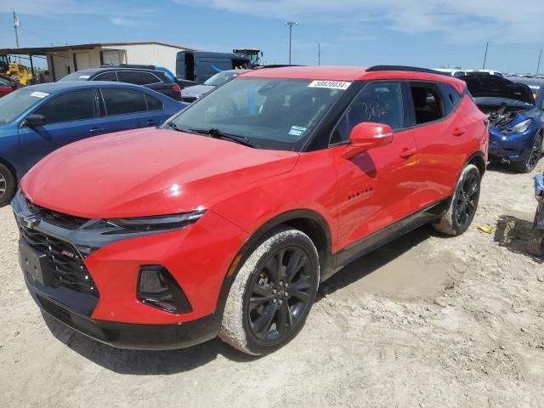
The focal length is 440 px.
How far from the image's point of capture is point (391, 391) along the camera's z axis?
2.47 metres

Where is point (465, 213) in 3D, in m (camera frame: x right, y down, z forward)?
(2.11, 0.11, 4.80)

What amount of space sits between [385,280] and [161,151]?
220 centimetres

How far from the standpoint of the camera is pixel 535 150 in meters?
8.23

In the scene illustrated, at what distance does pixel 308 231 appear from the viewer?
288 cm

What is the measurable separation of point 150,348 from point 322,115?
1.81 meters

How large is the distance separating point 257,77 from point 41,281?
91.1 inches

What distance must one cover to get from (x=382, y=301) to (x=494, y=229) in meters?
2.43

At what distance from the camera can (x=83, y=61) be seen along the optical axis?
35344mm

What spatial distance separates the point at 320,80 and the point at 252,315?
1.81 m

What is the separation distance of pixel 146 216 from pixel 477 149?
3797mm

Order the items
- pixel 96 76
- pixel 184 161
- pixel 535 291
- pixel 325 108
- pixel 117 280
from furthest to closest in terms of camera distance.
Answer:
pixel 96 76, pixel 535 291, pixel 325 108, pixel 184 161, pixel 117 280

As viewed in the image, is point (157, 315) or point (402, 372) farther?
point (402, 372)

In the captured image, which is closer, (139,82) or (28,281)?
(28,281)

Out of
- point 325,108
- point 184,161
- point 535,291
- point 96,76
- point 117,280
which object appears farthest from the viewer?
point 96,76

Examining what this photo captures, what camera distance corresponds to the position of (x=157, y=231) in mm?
2115

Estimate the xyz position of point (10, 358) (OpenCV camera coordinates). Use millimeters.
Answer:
(-1605, 947, 2697)

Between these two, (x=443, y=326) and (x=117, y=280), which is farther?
(x=443, y=326)

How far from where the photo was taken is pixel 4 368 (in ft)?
8.56

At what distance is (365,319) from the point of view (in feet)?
10.4

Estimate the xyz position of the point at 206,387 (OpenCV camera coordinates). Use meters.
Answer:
(-0.37, 1.03, 2.48)

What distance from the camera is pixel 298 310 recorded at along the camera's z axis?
285 centimetres

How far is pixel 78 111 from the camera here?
6.16 metres
